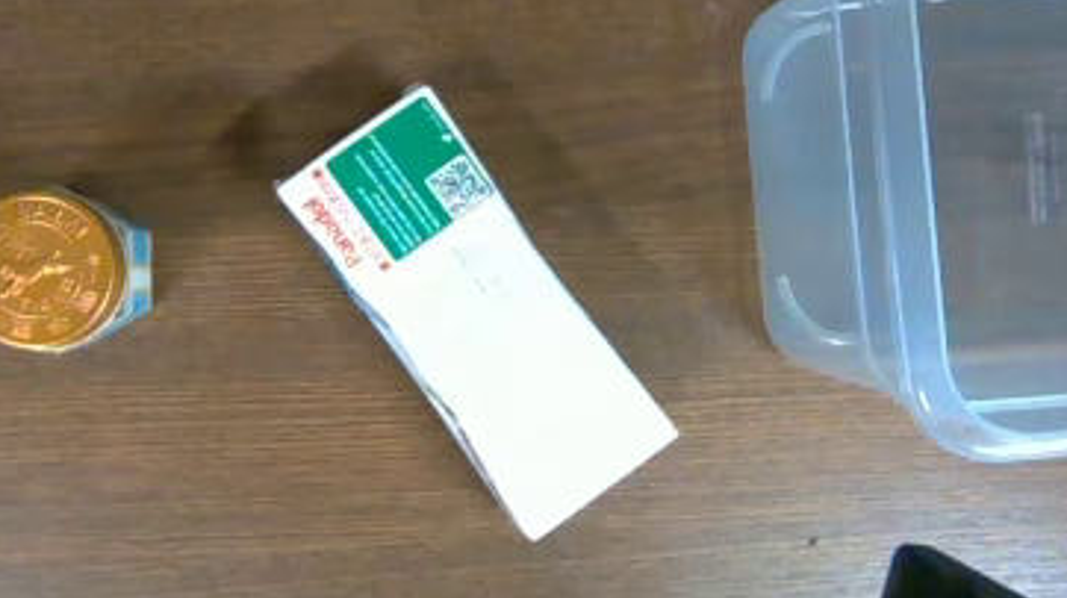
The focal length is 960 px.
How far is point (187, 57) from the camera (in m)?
0.289
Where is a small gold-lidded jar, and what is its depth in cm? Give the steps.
Location: (54, 251)
Edge pixels: (54, 190), (54, 352)
Apparent size = 352 - 190 = 162 px
Physical size: about 4.0 cm
Distance from the camera = focal length * physical size / apparent size = 960 * 4.0 / 162 = 23.7 cm
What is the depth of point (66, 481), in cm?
28.4
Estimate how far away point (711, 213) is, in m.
0.300
